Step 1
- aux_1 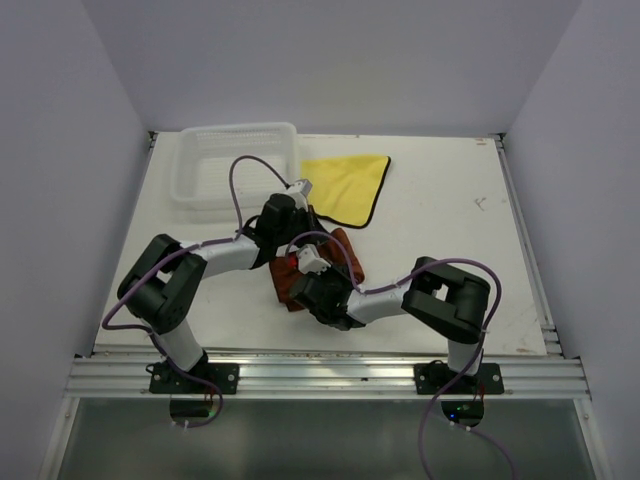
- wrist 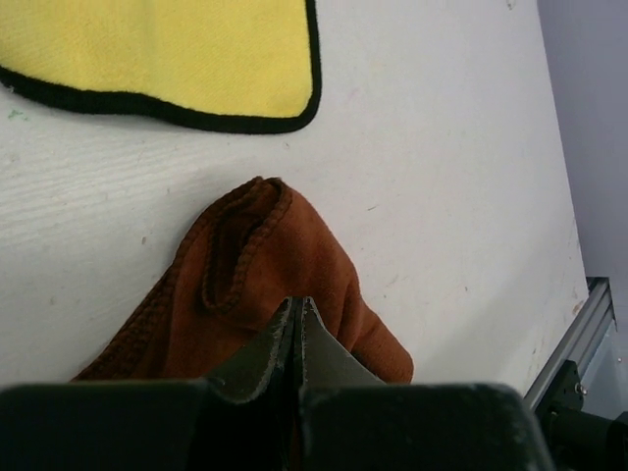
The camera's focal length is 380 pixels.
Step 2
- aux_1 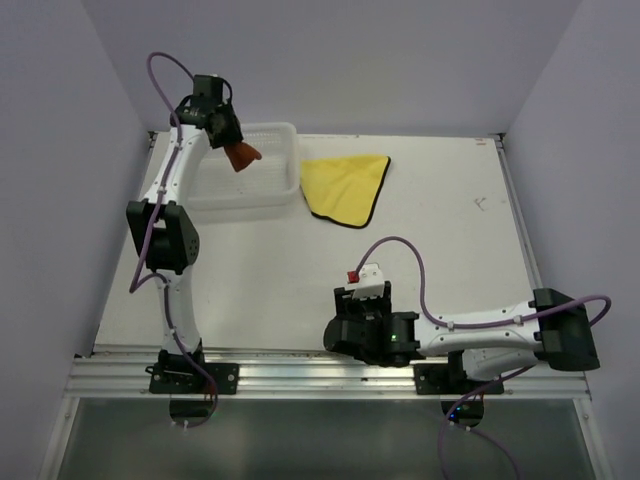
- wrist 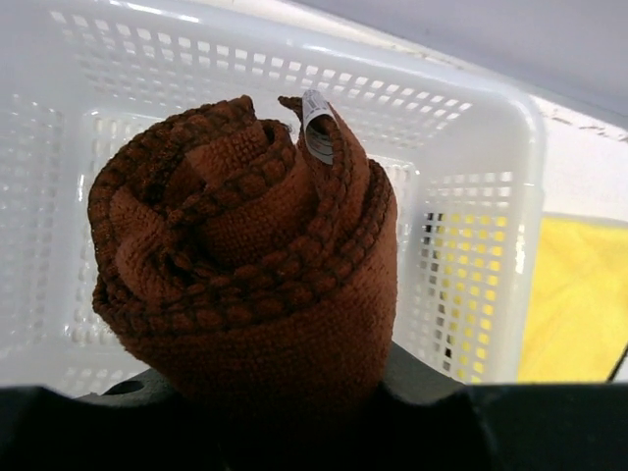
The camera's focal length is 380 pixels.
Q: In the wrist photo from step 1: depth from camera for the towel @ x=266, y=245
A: 0.178 meters
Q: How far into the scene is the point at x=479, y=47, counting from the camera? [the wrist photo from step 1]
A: 0.393 meters
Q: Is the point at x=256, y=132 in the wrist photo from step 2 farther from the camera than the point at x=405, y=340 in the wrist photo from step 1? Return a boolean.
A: False
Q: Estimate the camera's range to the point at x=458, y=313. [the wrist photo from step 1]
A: 0.351 meters
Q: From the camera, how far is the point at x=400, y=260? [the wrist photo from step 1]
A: 0.301 meters
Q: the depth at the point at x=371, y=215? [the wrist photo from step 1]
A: 0.282 meters
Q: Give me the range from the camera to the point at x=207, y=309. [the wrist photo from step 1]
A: 0.184 meters
